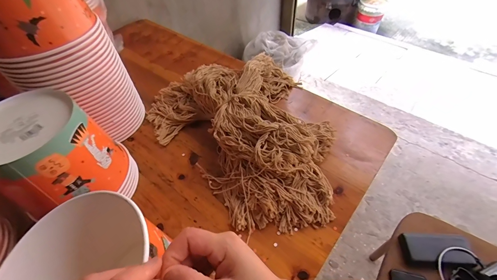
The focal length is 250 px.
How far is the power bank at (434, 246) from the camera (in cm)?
61.0
